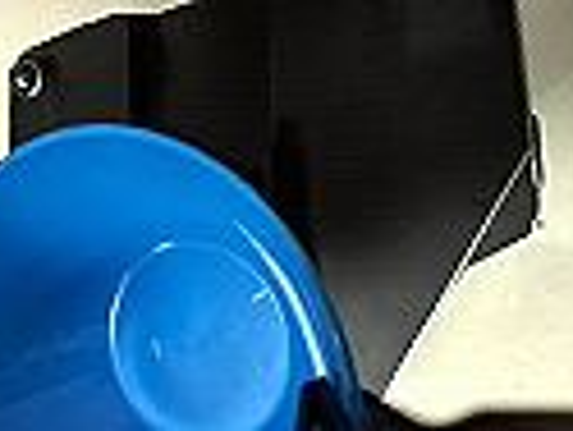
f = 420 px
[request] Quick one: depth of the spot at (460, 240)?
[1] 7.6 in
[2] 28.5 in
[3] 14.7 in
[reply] 3
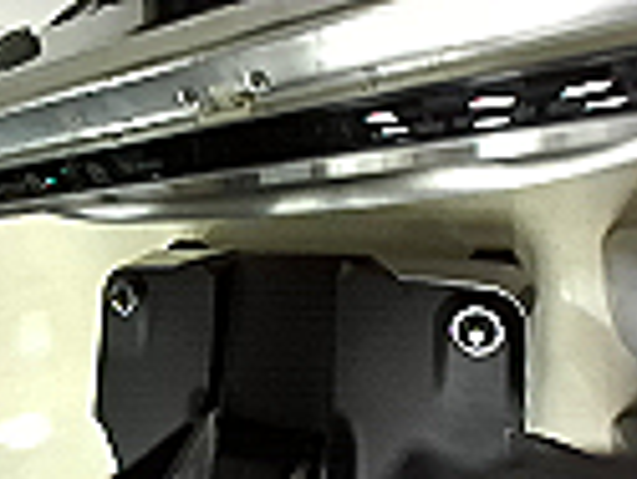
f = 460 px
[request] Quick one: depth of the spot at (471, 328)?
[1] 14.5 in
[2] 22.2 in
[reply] 2
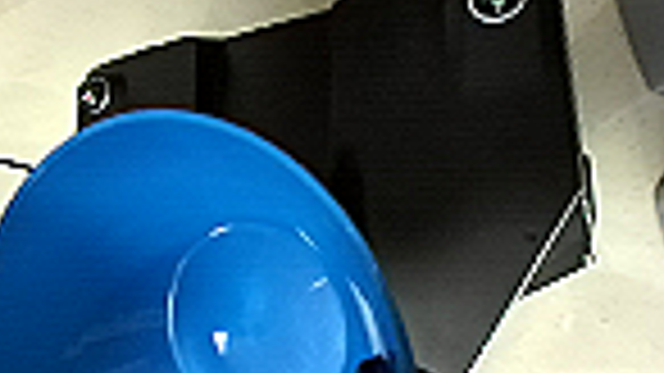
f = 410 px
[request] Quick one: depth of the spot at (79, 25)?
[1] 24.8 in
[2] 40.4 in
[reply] 2
